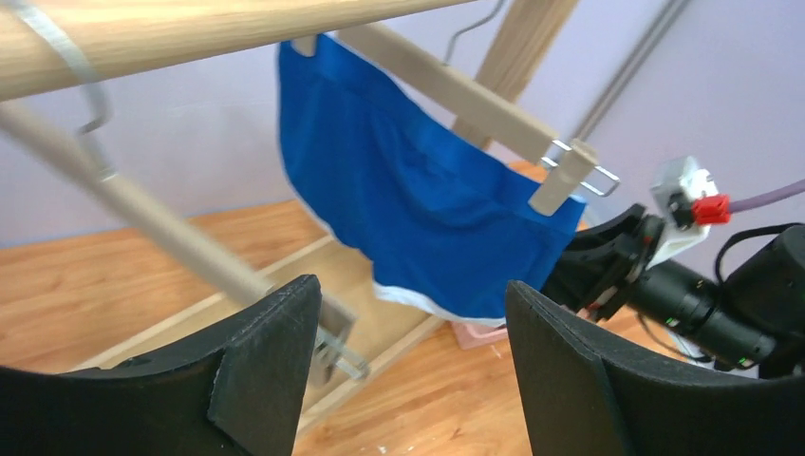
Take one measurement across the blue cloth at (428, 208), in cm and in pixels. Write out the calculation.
Real size ~ 30.2 cm
Endpoints: (280, 111), (543, 283)
Apparent size = sqrt((543 - 280)**2 + (283 - 111)**2) = 314 px
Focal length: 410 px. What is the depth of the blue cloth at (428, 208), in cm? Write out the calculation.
Depth = focal length * real size / apparent size = 410 * 30.2 / 314 = 39.4 cm
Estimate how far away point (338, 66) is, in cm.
34.2
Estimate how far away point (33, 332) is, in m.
0.57
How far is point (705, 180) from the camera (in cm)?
30.1
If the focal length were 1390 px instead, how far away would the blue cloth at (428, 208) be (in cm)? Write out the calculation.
Depth = focal length * real size / apparent size = 1390 * 30.2 / 314 = 133.7 cm
